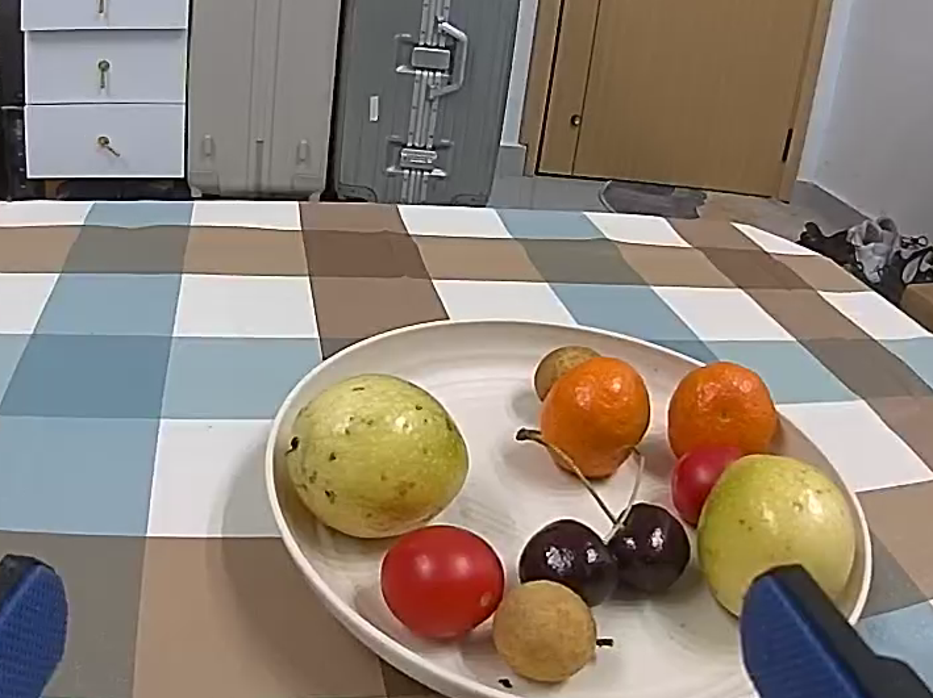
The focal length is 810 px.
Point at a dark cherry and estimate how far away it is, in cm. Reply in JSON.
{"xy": [565, 552], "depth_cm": 21.9}
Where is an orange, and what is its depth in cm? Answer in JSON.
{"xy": [719, 404], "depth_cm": 27.7}
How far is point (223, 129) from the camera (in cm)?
153.2
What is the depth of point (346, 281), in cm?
42.3
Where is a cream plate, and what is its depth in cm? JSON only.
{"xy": [667, 671], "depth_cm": 20.9}
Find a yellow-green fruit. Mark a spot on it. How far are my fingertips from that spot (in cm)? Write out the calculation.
Where the fingertips would meet: pixel (399, 541), depth ≈ 13.1 cm
Yellow-green fruit: pixel (374, 458), depth ≈ 22.3 cm
Forward = object depth − fingertip depth = 22.3 − 13.1 = 9.2 cm
Right of the fingertips ≈ -0.7 cm
Down from the fingertips ≈ 0.1 cm
Total distance = √(forward² + right² + down²) = √(9.2² + (-0.7)² + 0.1²) = 9.2 cm
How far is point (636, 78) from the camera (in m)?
2.201
